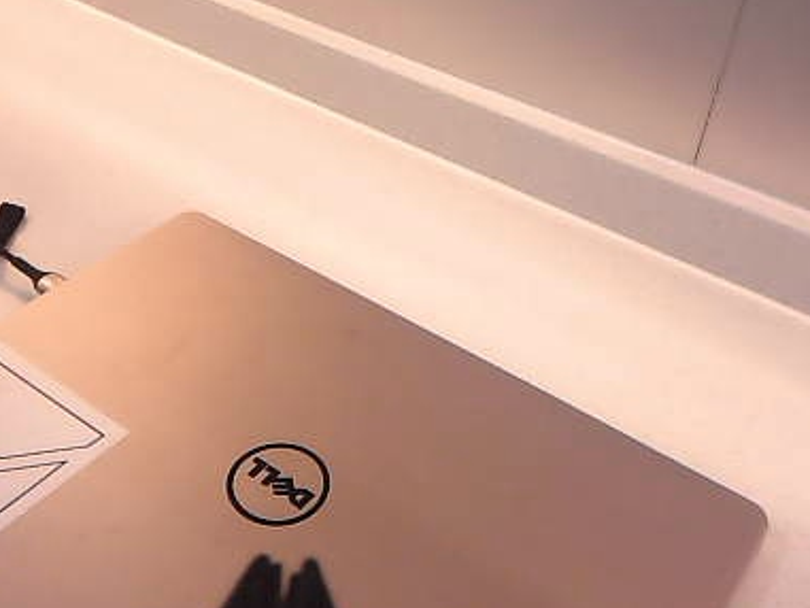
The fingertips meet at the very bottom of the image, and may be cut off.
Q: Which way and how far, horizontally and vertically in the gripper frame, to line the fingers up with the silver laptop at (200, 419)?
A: left by 2.8 in, down by 7.9 in
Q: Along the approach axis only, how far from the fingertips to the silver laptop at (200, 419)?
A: approximately 9.4 in
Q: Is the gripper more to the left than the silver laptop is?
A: no
